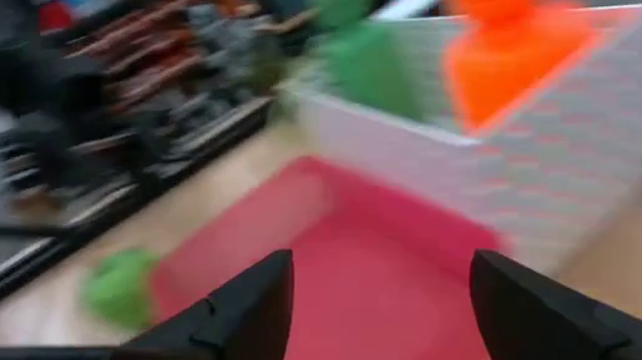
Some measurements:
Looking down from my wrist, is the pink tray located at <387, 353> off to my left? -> no
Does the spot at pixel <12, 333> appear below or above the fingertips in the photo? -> The spot at pixel <12, 333> appears below the fingertips in the photo.
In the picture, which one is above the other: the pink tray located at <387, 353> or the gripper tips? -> The gripper tips appear above the pink tray located at <387, 353> in the picture.
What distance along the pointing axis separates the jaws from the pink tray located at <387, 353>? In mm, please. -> 124 mm or so.
